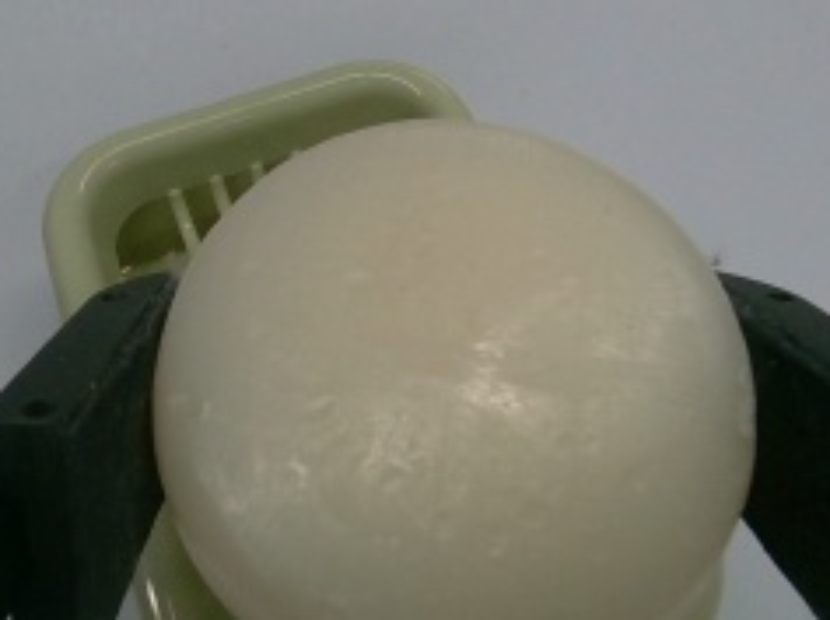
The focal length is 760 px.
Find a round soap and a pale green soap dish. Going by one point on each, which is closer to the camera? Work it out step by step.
Round soap: pixel (453, 408), depth ≈ 6.4 cm
Pale green soap dish: pixel (155, 180), depth ≈ 14.9 cm
Compare the depths: 6.4 < 14.9
Answer: round soap
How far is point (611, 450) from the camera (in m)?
0.065
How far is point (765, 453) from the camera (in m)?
0.081
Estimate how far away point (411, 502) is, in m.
0.062
